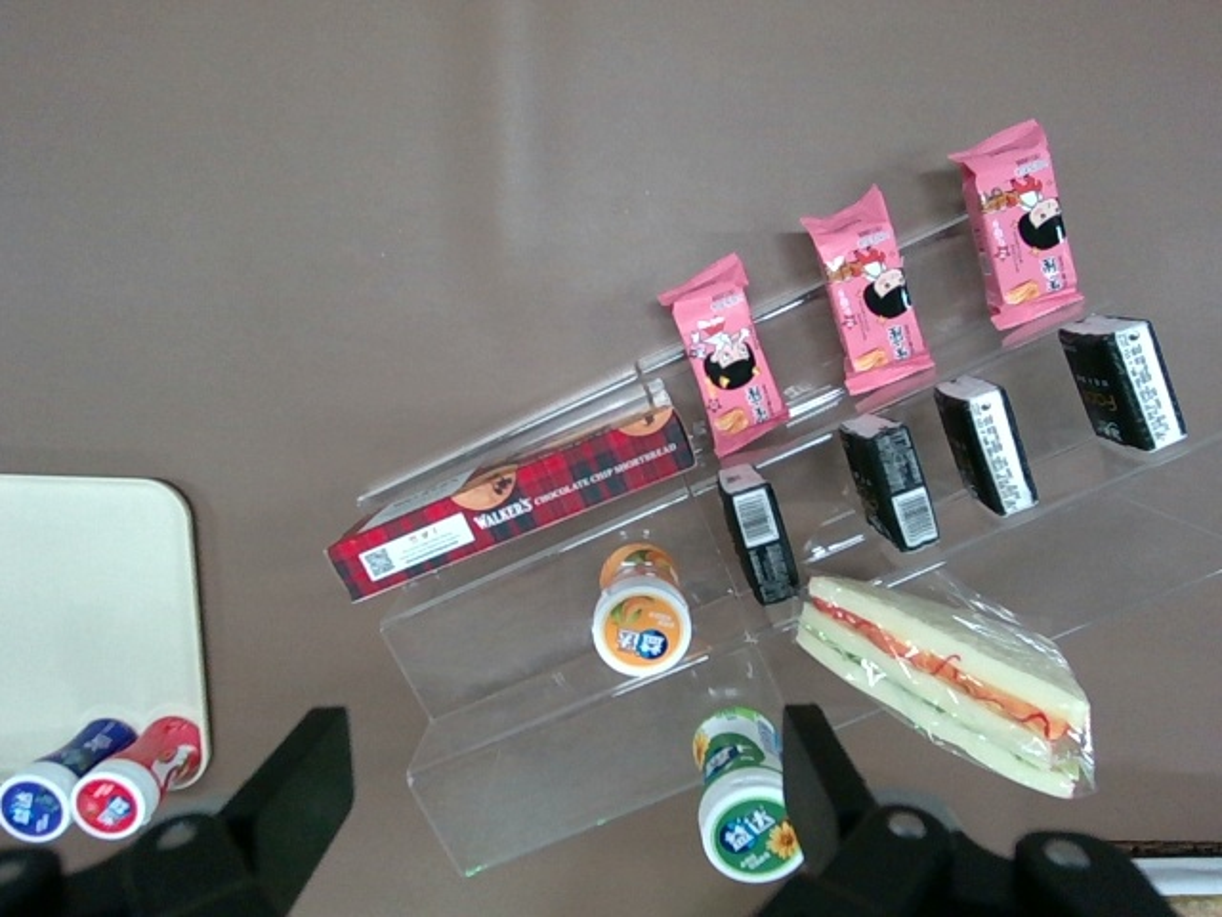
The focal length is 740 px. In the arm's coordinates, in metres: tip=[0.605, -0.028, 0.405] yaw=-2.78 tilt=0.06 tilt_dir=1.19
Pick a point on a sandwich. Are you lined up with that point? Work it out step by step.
Sandwich: at (974, 679)
Going straight down, the gripper lands at: (624, 463)
Gap right in the image ≈ 0.172 m
Gap up in the image ≈ -0.089 m
Image right, in the arm's axes = (cos(yaw), sin(yaw)) = (cos(-2.78), sin(-2.78)) = (-0.935, -0.354)
Image up, in the arm's axes = (-sin(yaw), cos(yaw)) = (0.354, -0.935)
Move = gap right × image right + gap up × image up = 0.172 × (-0.935, -0.354) + (-0.089) × (0.354, -0.935) = (-0.192, 0.022) m
Goal = tip + move = (0.605, -0.028) + (-0.192, 0.022) = (0.413, -0.006) m
Length of the move = √((-0.192)² + 0.022²) = 0.193 m
Lined up (within 0.02 m)? 0.193 ≥ 0.02, so no
